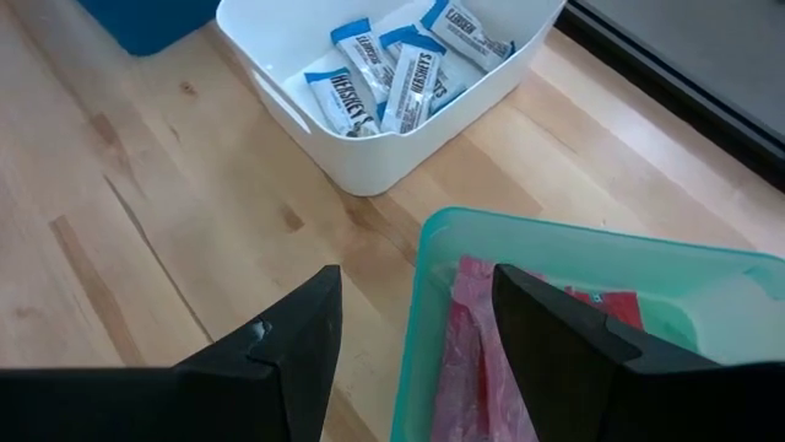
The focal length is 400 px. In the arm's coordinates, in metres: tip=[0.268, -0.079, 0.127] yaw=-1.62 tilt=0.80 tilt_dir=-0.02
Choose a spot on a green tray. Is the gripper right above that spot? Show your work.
Green tray: pixel (539, 240)
Spot straight below the gripper: (417, 350)
Offset right in the picture ≈ 0.064 m
Offset up in the picture ≈ 0.049 m
Picture right, in the arm's axes = (cos(yaw), sin(yaw)) = (cos(-1.62), sin(-1.62)) = (-0.049, -0.999)
Picture up, in the arm's axes = (-sin(yaw), cos(yaw)) = (0.999, -0.049)
Move = offset right * picture right + offset up * picture up = 0.064 * (-0.049, -0.999) + 0.049 * (0.999, -0.049) = (0.046, -0.066) m
New position = tip + move = (0.268, -0.079) + (0.046, -0.066) = (0.314, -0.145) m
Distance to move = sqrt(0.046^2 + (-0.066)^2) = 0.080 m
Lined up (within 0.02 m)? 0.080 >= 0.02, so no
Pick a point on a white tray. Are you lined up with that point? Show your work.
White tray: pixel (367, 160)
Spot straight below the gripper: (417, 350)
Offset right in the picture ≈ -0.027 m
Offset up in the picture ≈ 0.096 m
Picture right, in the arm's axes = (cos(yaw), sin(yaw)) = (cos(-1.62), sin(-1.62)) = (-0.049, -0.999)
Picture up, in the arm's axes = (-sin(yaw), cos(yaw)) = (0.999, -0.049)
Move = offset right * picture right + offset up * picture up = -0.027 * (-0.049, -0.999) + 0.096 * (0.999, -0.049) = (0.097, 0.022) m
New position = tip + move = (0.268, -0.079) + (0.097, 0.022) = (0.365, -0.057) m
Distance to move = sqrt(0.097^2 + 0.022^2) = 0.099 m
Lined up (within 0.02 m)? 0.099 >= 0.02, so no
